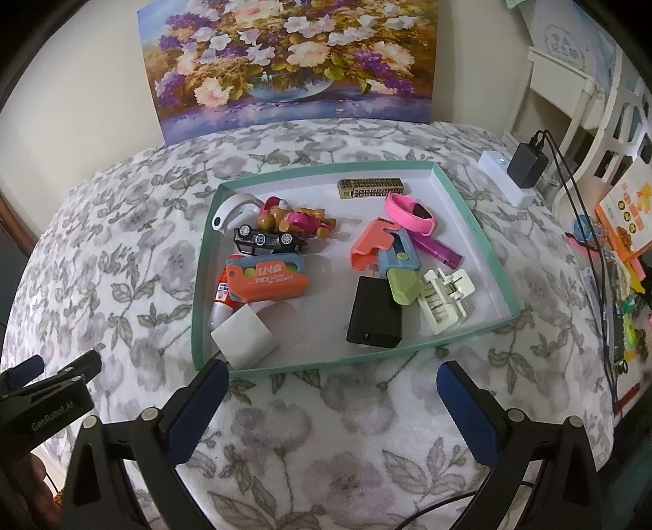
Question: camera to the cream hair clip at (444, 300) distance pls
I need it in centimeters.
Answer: 18.5

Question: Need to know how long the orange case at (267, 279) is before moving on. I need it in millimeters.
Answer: 72

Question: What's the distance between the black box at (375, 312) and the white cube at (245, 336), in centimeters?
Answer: 10.3

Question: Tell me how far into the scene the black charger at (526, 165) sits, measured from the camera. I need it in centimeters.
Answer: 24.7

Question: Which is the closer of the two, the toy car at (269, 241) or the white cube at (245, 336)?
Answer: white cube

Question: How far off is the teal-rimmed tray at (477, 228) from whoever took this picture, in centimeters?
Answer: 23.6

